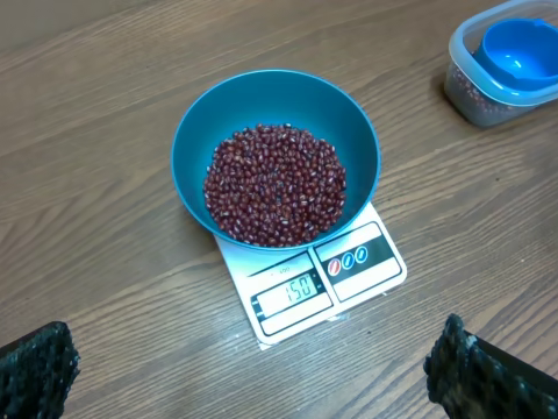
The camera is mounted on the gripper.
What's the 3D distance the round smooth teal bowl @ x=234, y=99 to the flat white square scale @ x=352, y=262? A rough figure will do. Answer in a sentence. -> The 3D distance between the round smooth teal bowl @ x=234, y=99 and the flat white square scale @ x=352, y=262 comes to 0.19 m.
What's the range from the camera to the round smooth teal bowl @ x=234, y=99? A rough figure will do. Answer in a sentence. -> The distance from the camera to the round smooth teal bowl @ x=234, y=99 is 0.35 m.
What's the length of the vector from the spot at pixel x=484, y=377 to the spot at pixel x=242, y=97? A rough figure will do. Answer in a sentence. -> In the real scene, the spot at pixel x=484, y=377 and the spot at pixel x=242, y=97 are separated by 0.31 m, point to point.
